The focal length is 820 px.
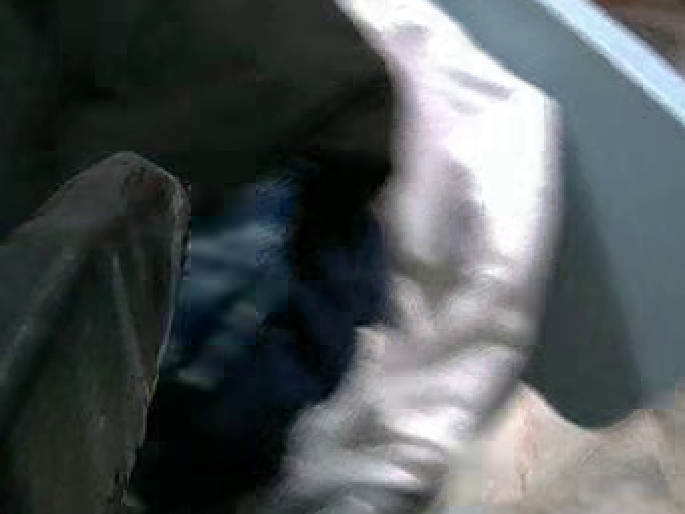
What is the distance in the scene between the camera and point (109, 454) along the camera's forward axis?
8.2cm

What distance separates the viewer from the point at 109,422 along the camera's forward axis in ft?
0.266

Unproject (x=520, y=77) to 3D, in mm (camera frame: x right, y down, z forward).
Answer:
(86, -86, 383)

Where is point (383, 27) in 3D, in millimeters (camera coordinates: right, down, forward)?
(20, -112, 390)

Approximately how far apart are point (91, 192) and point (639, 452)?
1.003 metres

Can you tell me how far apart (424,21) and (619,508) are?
2.397 feet

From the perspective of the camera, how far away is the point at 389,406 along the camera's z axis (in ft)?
0.959

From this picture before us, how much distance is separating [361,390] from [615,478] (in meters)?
0.763

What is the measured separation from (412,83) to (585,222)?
0.357ft

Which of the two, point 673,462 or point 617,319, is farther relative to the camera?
point 673,462

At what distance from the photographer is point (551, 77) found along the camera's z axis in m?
0.373

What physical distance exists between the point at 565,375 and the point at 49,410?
39.4 cm

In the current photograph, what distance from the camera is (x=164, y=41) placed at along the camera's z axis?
257 millimetres

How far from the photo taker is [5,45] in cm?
22.0

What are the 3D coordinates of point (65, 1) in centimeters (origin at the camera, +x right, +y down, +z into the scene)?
(-8.9, -8.3, 26.0)

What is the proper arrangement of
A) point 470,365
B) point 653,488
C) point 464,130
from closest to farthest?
point 470,365, point 464,130, point 653,488

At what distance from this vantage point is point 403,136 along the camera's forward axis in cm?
34.9

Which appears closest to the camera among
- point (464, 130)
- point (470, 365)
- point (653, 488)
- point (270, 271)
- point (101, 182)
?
point (101, 182)

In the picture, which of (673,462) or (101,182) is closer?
(101,182)

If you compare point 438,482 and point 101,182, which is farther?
point 438,482

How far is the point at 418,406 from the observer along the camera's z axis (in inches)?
11.58

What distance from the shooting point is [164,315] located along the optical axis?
0.323 feet
